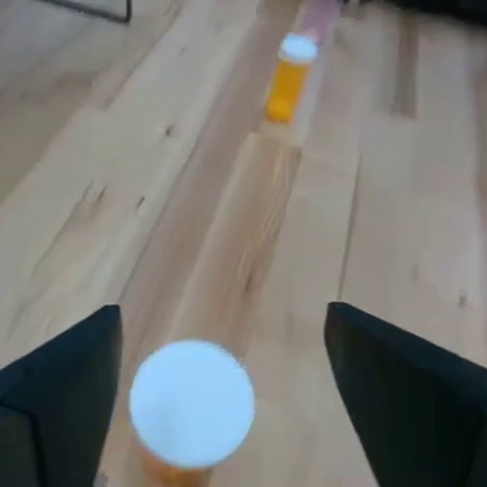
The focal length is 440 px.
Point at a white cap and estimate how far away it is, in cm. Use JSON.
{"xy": [192, 390], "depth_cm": 15.8}
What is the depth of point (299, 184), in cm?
32.2
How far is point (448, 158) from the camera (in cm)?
35.7
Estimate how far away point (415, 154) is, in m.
0.36
